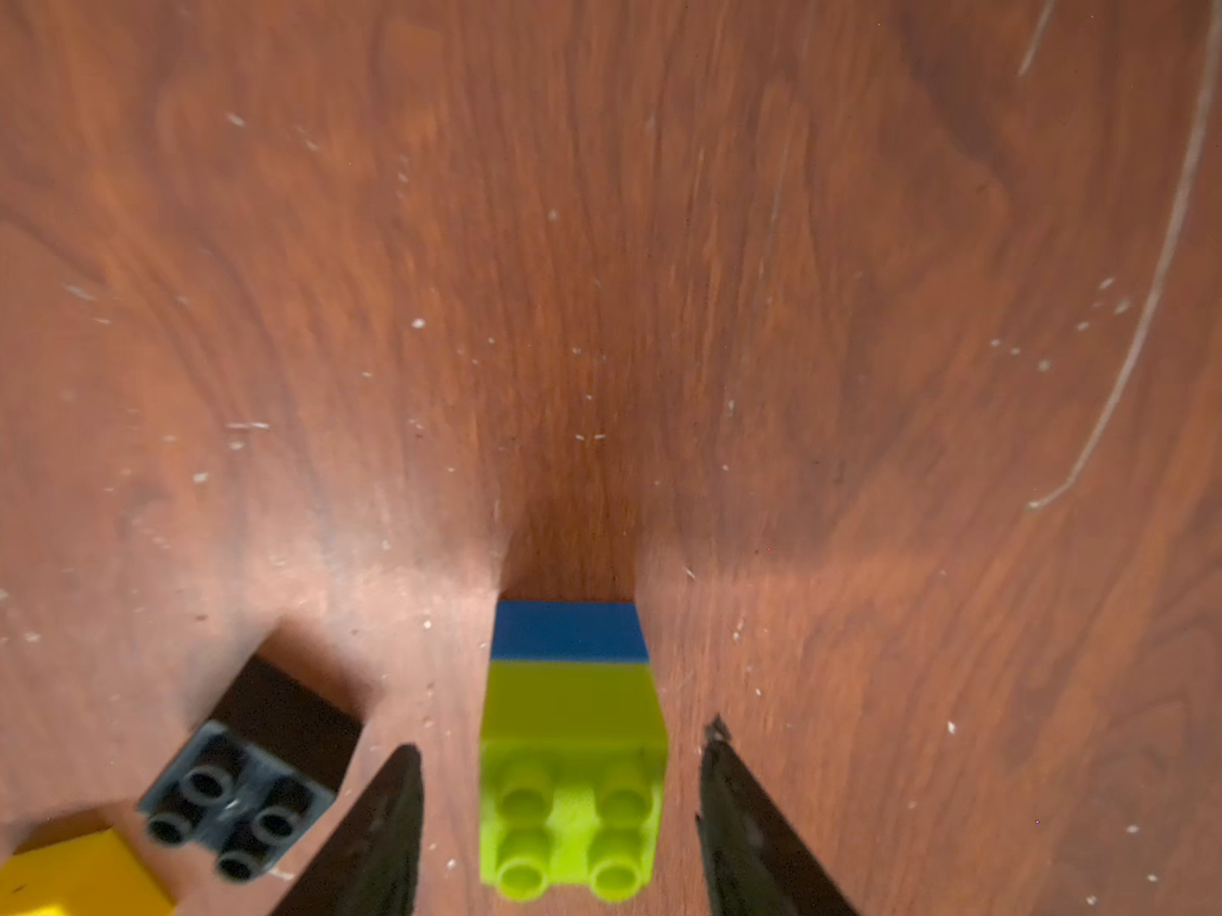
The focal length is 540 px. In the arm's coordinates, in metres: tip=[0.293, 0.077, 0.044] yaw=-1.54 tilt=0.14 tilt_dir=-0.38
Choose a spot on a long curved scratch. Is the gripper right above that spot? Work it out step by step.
Long curved scratch: pixel (1181, 196)
Going straight down, the gripper lands at: (578, 782)
Offset right in the picture ~ 0.110 m
Offset up in the picture ~ 0.093 m
Picture right, in the arm's axes = (cos(yaw), sin(yaw)) = (cos(-1.54), sin(-1.54)) = (0.031, -1.000)
Picture up, in the arm's axes = (-sin(yaw), cos(yaw)) = (1.000, 0.031)
Move = offset right * picture right + offset up * picture up = 0.110 * (0.031, -1.000) + 0.093 * (1.000, 0.031) = (0.096, -0.107) m
Goal = tip + move = (0.293, 0.077) + (0.096, -0.107) = (0.389, -0.030) m
Distance to move = sqrt(0.096**2 + (-0.107)**2) = 0.144 m
Lined up (within 0.02 m)? 0.144 >= 0.02, so no
